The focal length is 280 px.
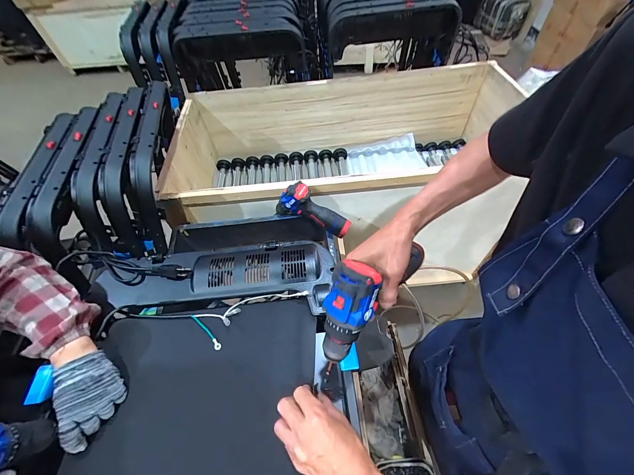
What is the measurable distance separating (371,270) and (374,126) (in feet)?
3.837

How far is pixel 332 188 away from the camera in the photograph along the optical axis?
0.805 m

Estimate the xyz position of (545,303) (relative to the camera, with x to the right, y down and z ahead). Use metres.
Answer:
(0.196, 0.056, 0.242)

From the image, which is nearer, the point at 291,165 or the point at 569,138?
the point at 569,138

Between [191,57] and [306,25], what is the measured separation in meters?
0.515

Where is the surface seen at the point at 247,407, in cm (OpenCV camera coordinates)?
(-12.0, 29.2, 48.3)

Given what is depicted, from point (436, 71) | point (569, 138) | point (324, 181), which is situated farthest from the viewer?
point (436, 71)

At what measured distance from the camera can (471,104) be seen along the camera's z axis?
4.388ft

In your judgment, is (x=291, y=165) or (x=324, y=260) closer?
(x=324, y=260)

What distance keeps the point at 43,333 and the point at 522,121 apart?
72.1 cm

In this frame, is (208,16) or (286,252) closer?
(286,252)

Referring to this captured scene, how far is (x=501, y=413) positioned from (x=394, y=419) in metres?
0.426

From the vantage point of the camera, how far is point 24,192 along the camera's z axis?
576mm

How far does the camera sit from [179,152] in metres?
0.956

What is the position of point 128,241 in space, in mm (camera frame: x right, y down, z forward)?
(-462, 9, 692)

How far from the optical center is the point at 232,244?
89.6 cm

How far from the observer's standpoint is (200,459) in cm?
43.8

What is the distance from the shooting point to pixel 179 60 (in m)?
1.040

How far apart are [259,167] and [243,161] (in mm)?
86

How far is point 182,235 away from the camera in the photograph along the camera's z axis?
33.26 inches

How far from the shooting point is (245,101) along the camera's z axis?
1177 millimetres

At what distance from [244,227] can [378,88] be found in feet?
2.834

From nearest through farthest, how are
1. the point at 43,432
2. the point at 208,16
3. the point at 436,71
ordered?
the point at 43,432
the point at 208,16
the point at 436,71
